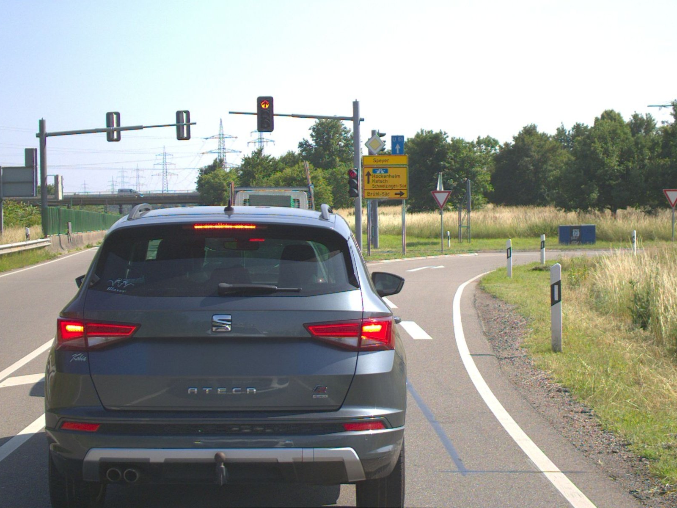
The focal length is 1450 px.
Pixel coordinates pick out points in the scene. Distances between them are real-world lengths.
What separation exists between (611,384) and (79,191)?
56.8 m

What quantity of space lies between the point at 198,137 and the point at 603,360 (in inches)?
2117

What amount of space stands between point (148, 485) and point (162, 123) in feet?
204

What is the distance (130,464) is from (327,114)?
51543 millimetres

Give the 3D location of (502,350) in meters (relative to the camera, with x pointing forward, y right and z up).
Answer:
(17.63, 1.99, -1.17)

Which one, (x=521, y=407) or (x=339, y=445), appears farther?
(x=521, y=407)

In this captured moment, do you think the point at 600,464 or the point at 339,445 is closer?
the point at 339,445

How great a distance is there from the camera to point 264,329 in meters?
6.66

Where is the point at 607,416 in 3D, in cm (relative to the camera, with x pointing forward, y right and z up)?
(1185, 219, -132)

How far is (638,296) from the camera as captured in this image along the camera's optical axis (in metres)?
22.8

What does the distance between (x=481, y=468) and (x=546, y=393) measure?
4704 millimetres

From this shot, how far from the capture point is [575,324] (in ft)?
67.5

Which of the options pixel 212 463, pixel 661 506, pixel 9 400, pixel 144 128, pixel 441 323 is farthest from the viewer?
pixel 144 128

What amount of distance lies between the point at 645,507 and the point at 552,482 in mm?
724

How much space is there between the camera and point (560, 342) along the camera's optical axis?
18.4m

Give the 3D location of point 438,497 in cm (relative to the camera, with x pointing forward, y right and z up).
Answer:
(815, 56, -136)

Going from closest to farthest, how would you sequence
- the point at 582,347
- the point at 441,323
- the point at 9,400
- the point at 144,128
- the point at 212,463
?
the point at 212,463
the point at 9,400
the point at 582,347
the point at 441,323
the point at 144,128

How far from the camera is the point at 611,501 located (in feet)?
26.6

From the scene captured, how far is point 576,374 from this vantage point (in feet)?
48.5

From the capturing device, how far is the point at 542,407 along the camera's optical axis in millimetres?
12583

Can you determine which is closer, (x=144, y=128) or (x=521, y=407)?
(x=521, y=407)

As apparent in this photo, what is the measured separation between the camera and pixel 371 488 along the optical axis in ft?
22.0

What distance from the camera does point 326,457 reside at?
21.6 feet
